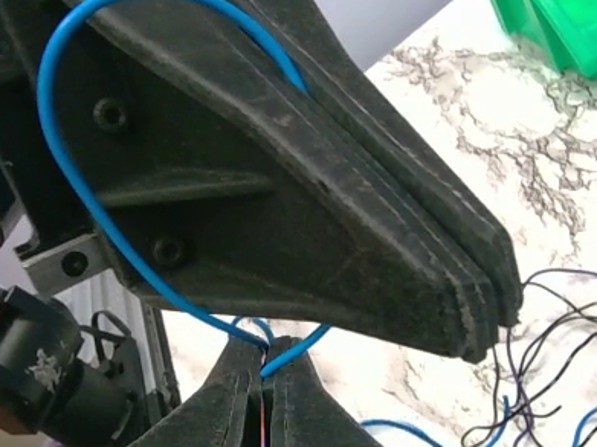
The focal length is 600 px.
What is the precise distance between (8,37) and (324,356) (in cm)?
32.9

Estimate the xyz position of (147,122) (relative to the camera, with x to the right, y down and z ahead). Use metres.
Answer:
(-0.030, -0.020, 0.119)

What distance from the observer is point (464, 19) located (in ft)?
2.02

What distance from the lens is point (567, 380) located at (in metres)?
0.30

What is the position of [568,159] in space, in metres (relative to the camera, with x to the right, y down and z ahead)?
(0.182, -0.043, 0.407)

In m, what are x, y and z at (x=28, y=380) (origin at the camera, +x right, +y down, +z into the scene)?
(-0.185, 0.107, 0.399)

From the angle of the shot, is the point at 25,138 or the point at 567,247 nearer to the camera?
the point at 25,138

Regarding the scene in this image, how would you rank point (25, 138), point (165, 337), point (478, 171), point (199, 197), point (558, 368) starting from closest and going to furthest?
point (199, 197) < point (25, 138) < point (558, 368) < point (478, 171) < point (165, 337)

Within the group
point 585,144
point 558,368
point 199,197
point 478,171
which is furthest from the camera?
point 478,171

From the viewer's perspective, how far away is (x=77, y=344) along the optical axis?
1.450ft

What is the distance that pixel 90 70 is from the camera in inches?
4.54

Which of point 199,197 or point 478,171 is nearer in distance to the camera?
point 199,197

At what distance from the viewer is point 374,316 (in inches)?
3.50

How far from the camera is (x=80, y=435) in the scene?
0.44 meters

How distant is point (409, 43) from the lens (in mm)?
649

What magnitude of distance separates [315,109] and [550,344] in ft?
0.92

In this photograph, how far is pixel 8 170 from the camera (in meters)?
0.13

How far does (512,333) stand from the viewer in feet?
1.12

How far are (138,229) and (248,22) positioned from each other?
5.1cm

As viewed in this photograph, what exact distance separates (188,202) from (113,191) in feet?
0.05

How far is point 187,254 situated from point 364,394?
0.27 metres

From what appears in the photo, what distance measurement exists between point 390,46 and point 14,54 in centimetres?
64.8
